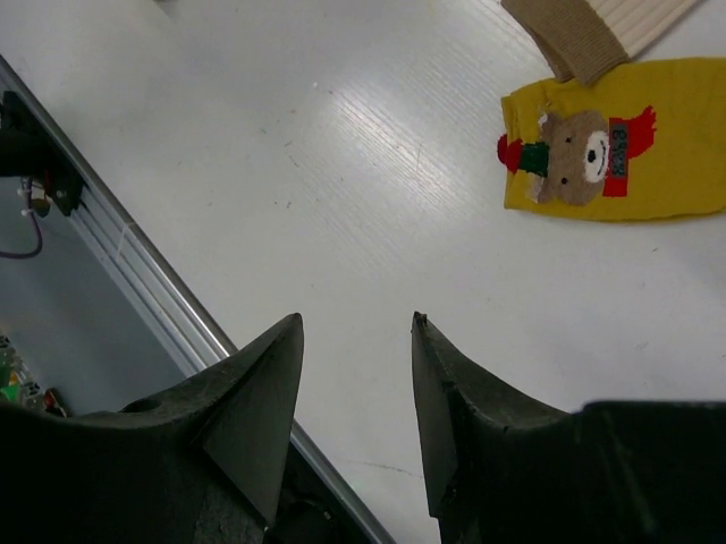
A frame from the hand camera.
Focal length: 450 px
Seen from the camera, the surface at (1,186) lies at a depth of 72.6 centimeters.
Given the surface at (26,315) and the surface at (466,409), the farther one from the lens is the surface at (26,315).
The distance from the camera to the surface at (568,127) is 25.3 centimeters.
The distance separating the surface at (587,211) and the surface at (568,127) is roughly 4.9 centimeters.
